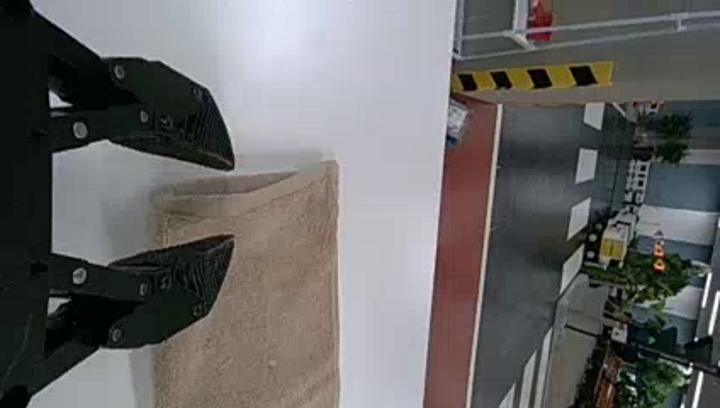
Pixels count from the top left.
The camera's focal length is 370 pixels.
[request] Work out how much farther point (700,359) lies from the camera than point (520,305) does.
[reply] approx. 0.74 meters
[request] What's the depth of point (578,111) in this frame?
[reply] approx. 5.21 meters
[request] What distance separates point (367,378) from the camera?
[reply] approx. 0.45 meters
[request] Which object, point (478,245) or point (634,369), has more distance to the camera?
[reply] point (634,369)
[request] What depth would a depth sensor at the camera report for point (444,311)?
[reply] approx. 2.57 meters
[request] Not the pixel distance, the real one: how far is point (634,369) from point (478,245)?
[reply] approx. 11.37 meters
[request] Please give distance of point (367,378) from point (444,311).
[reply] approx. 2.27 meters
